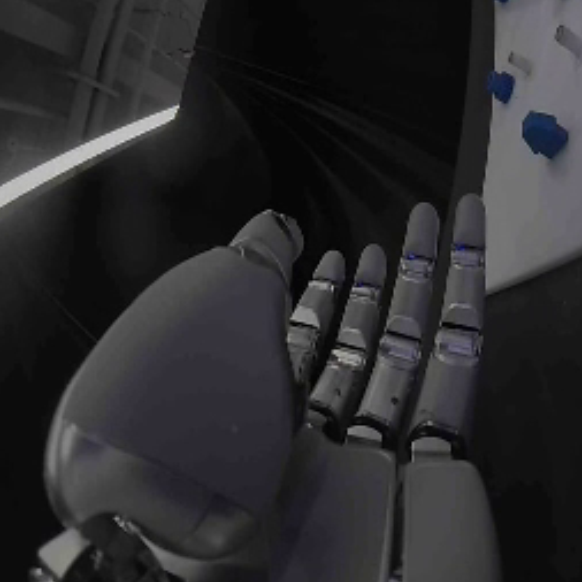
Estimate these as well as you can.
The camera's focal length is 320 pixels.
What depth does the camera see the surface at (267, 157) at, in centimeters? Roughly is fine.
116 cm.
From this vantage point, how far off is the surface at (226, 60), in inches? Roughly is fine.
51 in.
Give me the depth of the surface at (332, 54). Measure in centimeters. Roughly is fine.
118 cm.
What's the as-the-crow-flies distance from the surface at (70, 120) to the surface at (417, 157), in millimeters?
2274 mm.
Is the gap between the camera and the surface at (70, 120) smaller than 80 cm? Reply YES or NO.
NO.
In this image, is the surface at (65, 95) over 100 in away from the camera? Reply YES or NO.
NO.
